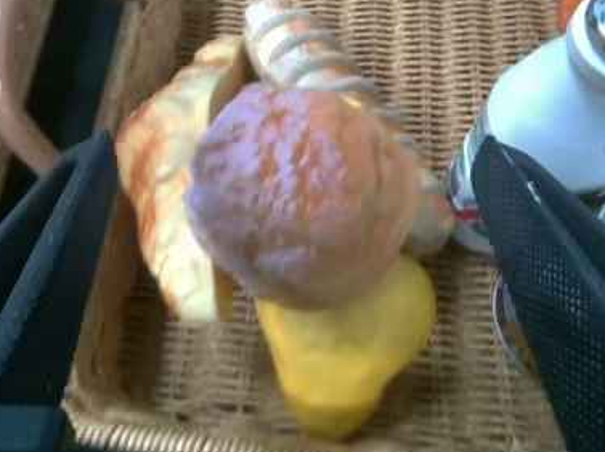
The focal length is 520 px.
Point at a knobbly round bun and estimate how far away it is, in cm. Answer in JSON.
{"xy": [302, 191], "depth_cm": 13.1}
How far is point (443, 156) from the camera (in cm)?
27.6
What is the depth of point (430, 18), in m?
0.312
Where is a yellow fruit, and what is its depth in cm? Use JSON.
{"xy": [342, 348], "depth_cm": 18.7}
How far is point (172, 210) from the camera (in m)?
0.198
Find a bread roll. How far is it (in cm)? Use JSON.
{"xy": [167, 124], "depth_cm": 20.5}
